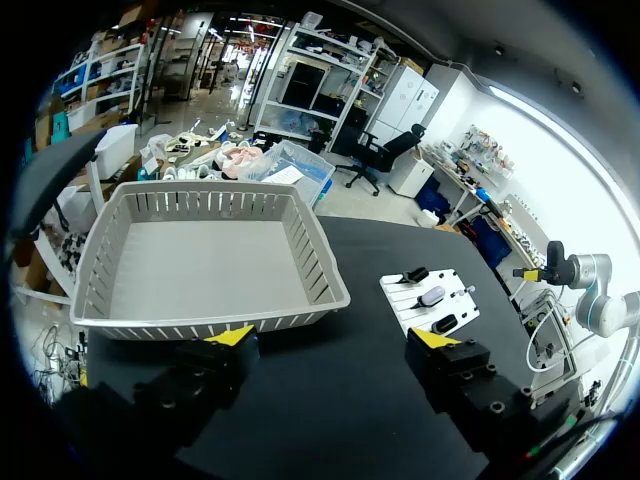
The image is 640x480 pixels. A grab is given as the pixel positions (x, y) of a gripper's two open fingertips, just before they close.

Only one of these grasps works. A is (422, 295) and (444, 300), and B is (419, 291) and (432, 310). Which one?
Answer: B

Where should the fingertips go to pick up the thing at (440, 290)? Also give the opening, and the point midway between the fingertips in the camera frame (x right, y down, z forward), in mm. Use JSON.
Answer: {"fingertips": [[421, 290], [434, 310]], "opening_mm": 49, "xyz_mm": [181, 94, 373]}

